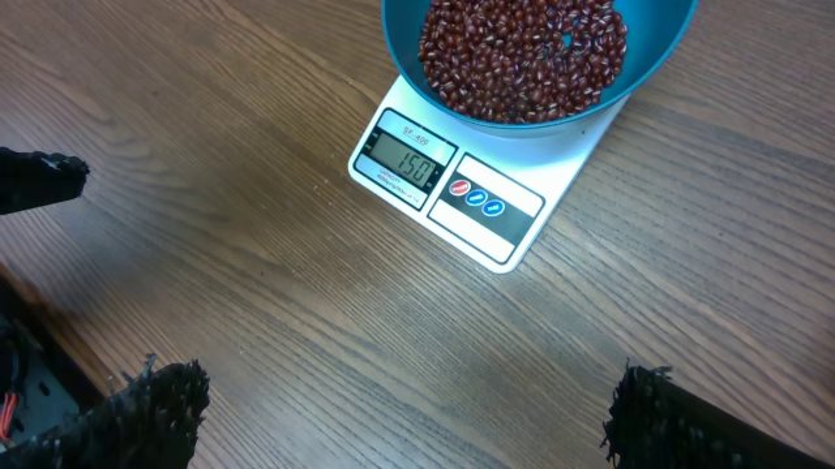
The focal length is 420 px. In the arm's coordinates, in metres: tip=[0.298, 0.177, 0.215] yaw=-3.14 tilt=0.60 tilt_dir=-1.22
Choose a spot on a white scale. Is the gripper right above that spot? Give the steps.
White scale: at (476, 183)
Going straight down, the gripper lands at: (484, 317)
Offset right in the picture ≈ -0.003 m
Offset up in the picture ≈ 0.097 m
Picture right, in the arm's axes = (cos(yaw), sin(yaw)) = (cos(-3.14), sin(-3.14)) = (-1.000, -0.002)
Picture up, in the arm's axes = (-sin(yaw), cos(yaw)) = (0.002, -1.000)
Move = offset right × picture right + offset up × picture up = -0.003 × (-1.000, -0.002) + 0.097 × (0.002, -1.000) = (0.003, -0.097) m
Goal = tip + move = (0.298, 0.177) + (0.003, -0.097) = (0.301, 0.080) m
Distance to move = √(0.003² + (-0.097)²) = 0.097 m
Lined up (within 0.02 m)? 0.097 ≥ 0.02, so no
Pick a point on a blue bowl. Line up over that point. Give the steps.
Blue bowl: at (656, 18)
Going straight down, the gripper lands at: (484, 317)
Offset right in the picture ≈ 0.106 m
Offset up in the picture ≈ 0.177 m
Picture right, in the arm's axes = (cos(yaw), sin(yaw)) = (cos(-3.14), sin(-3.14)) = (-1.000, -0.002)
Picture up, in the arm's axes = (-sin(yaw), cos(yaw)) = (0.002, -1.000)
Move = offset right × picture right + offset up × picture up = 0.106 × (-1.000, -0.002) + 0.177 × (0.002, -1.000) = (-0.106, -0.177) m
Goal = tip + move = (0.298, 0.177) + (-0.106, -0.177) = (0.192, 0.000) m
Distance to move = √((-0.106)² + (-0.177)²) = 0.206 m
Already lined up (within 0.02 m)? 0.206 ≥ 0.02, so no
